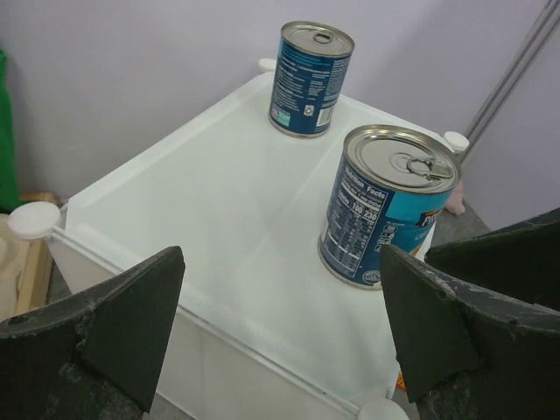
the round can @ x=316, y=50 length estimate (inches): 5.3
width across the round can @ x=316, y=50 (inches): 3.1
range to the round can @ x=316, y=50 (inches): 14.3
